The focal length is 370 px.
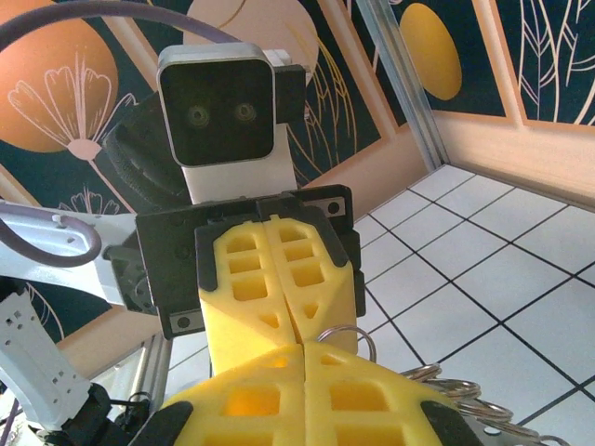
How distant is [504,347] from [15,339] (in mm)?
541

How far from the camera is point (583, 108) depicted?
0.436 metres

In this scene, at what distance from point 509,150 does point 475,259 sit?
0.710 feet

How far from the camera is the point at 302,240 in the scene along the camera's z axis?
136mm

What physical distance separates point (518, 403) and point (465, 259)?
0.739ft

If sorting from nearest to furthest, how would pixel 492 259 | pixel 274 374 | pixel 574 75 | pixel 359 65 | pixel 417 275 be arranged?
pixel 274 374, pixel 574 75, pixel 492 259, pixel 417 275, pixel 359 65

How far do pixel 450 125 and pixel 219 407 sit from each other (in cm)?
77.7

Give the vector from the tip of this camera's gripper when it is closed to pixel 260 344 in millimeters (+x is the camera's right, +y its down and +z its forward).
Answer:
(-12, -2, 8)

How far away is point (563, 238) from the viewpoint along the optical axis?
471 millimetres

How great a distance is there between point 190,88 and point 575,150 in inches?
21.18

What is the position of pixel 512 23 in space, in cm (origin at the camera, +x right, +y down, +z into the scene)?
(27.2, -25.7, 46.0)

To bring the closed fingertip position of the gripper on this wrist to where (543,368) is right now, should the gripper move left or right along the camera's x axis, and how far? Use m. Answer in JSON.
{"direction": "right", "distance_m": 0.241}

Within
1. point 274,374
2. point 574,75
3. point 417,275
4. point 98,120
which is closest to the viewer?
point 274,374

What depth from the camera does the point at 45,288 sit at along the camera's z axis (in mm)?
762

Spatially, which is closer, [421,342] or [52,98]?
[421,342]

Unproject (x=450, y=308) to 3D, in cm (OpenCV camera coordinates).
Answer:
(20.0, 10.6, 47.7)

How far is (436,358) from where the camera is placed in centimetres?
42.8

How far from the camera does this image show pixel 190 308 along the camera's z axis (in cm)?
17.4

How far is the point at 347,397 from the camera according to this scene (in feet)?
0.234

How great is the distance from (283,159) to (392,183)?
2.355ft

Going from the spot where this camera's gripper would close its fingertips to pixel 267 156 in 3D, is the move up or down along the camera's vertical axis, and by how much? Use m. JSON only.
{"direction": "up", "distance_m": 0.065}

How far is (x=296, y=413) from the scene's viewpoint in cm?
6.0

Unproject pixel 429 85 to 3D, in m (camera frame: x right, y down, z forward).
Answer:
(0.261, -0.277, 0.717)

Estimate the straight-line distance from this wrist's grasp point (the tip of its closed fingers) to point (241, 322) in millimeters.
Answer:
22

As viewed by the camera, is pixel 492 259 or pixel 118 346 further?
pixel 118 346

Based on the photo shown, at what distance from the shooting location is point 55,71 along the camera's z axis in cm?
63.8

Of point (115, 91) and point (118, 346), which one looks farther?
point (118, 346)
